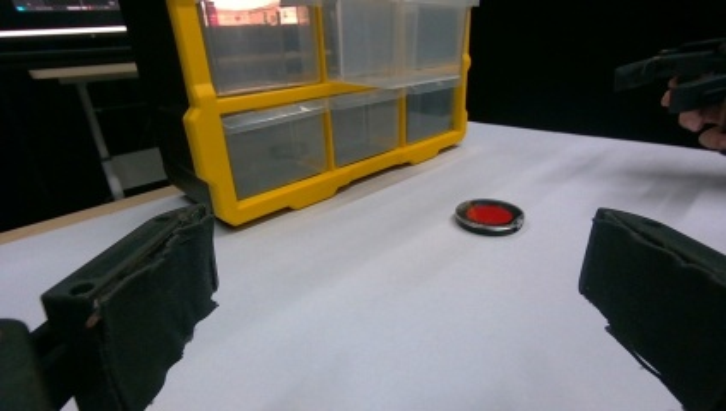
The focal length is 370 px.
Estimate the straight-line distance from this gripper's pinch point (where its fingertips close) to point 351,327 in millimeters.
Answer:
133

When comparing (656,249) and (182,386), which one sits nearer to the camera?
(656,249)

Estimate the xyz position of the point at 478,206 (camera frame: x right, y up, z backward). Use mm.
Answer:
(112, -1, -353)

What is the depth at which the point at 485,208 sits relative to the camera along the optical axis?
350 millimetres

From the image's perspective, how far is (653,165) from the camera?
0.46 meters

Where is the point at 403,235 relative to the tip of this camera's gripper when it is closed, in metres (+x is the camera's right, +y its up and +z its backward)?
(0.026, -0.020, -0.215)

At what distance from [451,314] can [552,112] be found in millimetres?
628

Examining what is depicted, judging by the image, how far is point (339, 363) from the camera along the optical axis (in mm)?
201

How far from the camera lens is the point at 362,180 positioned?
0.46m

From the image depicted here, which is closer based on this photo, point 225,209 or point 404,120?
point 225,209

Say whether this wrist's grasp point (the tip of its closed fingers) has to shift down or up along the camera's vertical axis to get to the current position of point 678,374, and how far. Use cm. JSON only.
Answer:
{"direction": "down", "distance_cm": 2.4}

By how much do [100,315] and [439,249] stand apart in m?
0.27

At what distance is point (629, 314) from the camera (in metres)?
0.07

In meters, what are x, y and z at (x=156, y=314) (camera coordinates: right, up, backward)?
(-0.037, -0.020, -0.067)

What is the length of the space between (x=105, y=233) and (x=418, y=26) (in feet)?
1.21

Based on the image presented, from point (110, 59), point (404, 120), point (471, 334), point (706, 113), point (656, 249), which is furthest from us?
point (110, 59)

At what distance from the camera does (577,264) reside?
10.91 inches

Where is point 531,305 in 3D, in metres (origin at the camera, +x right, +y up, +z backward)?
(0.110, -0.065, -0.237)

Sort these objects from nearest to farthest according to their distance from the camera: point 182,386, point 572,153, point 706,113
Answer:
point 182,386 → point 706,113 → point 572,153

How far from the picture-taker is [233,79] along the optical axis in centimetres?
31.6

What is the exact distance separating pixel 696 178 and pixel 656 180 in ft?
0.15

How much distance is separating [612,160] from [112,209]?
617 millimetres

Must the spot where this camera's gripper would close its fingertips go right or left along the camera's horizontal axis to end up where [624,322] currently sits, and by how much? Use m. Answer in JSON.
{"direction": "right", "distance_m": 0.043}

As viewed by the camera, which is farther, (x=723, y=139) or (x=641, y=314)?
(x=723, y=139)

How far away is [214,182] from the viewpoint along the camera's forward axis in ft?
1.04

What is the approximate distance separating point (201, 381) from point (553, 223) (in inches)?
12.03

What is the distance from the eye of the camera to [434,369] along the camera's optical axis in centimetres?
19.6
